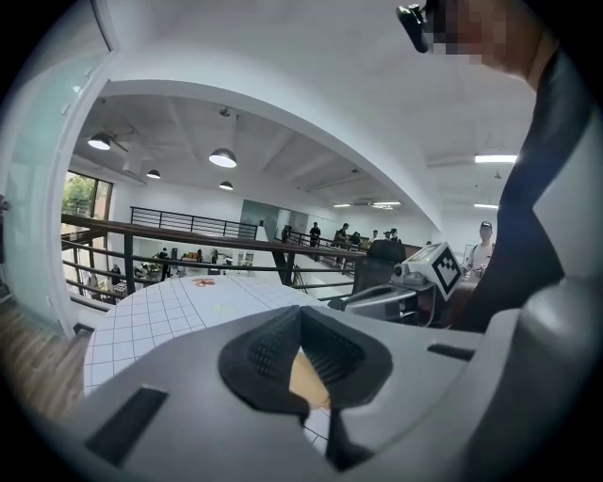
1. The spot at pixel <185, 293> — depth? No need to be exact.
About 54 cm.
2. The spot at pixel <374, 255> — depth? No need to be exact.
About 117 cm.
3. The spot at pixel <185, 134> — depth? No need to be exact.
About 291 cm.
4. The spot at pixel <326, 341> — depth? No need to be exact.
About 8 cm.
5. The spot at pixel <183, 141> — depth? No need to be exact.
About 320 cm.
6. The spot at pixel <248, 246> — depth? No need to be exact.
About 101 cm.
